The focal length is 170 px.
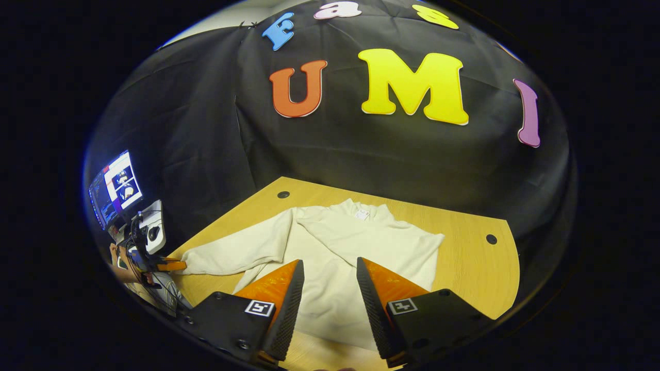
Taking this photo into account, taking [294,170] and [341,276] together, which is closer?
[341,276]

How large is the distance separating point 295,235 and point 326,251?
4.60 inches

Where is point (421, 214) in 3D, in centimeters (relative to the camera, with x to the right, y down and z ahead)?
(32.7, 10.1, 53.3)

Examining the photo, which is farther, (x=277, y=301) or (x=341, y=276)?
(x=341, y=276)

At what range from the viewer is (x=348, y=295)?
0.902 ft

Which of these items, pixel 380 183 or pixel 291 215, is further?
pixel 380 183

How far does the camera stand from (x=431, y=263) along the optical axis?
0.330 metres

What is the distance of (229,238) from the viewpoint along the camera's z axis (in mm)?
442

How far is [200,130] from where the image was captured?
0.641 m

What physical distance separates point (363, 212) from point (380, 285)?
46.0 cm

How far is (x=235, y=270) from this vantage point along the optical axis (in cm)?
32.5

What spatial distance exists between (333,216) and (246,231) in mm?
295

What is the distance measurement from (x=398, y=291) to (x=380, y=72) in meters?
0.615

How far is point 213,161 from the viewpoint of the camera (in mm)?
750

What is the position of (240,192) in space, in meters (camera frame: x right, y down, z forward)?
(-0.570, 0.025, 0.939)

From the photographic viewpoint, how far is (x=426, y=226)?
0.472m

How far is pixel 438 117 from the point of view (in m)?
0.398
